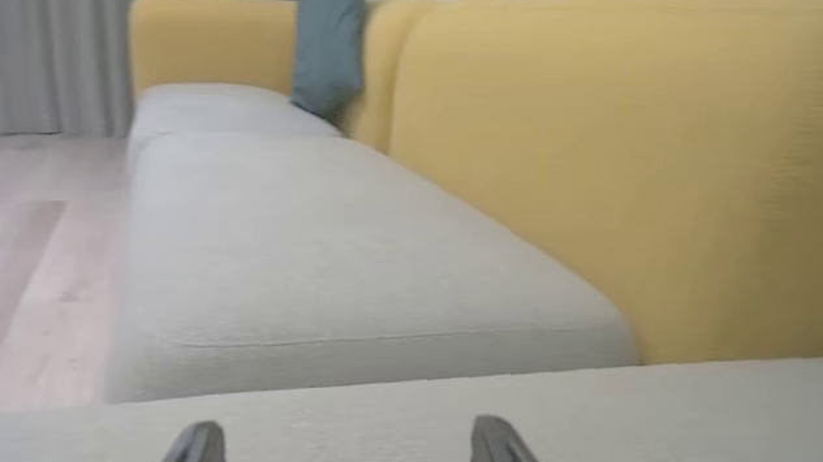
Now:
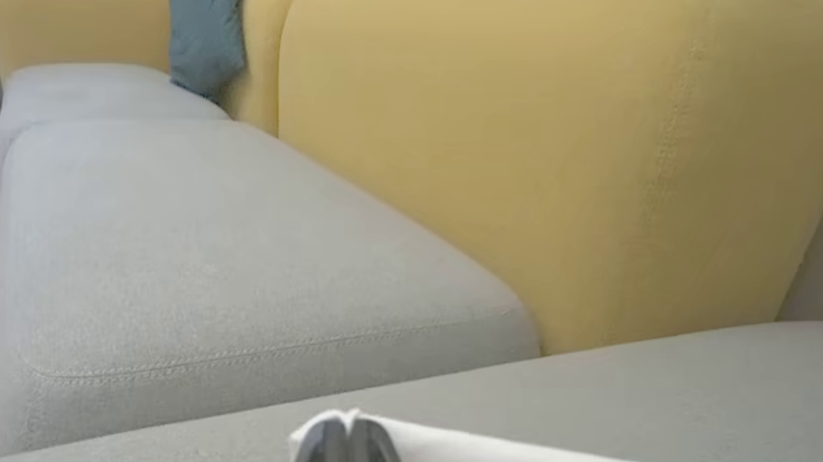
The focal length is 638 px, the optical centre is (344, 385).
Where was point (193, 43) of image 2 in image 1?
[314, 66]
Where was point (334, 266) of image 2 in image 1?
[436, 267]
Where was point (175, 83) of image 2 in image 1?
[294, 104]
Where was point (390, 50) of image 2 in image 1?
[506, 71]
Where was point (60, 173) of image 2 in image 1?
[186, 174]
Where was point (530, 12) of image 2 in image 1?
[652, 33]
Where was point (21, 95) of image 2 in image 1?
[152, 109]
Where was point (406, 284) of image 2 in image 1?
[507, 289]
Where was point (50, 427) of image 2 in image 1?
[164, 389]
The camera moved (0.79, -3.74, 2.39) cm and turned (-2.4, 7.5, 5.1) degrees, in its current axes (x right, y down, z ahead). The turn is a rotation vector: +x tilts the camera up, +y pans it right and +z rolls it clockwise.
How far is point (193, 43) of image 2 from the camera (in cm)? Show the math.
In image 1: (314, 66)
Lens distortion: small
With the camera's turn undone = (314, 66) rotated by (2.4, -7.5, -5.1) degrees = (197, 34)
Parallax in y = 34 - 43 = -9 px, too small to triangulate
Depth ≈ 171.0 cm
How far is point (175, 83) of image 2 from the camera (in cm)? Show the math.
In image 1: (294, 104)
Lens distortion: small
With the camera's turn undone = (294, 104) rotated by (2.4, -7.5, -5.1) degrees = (180, 74)
Parallax in y = 74 - 83 = -9 px, too small to triangulate
Depth ≈ 190.9 cm
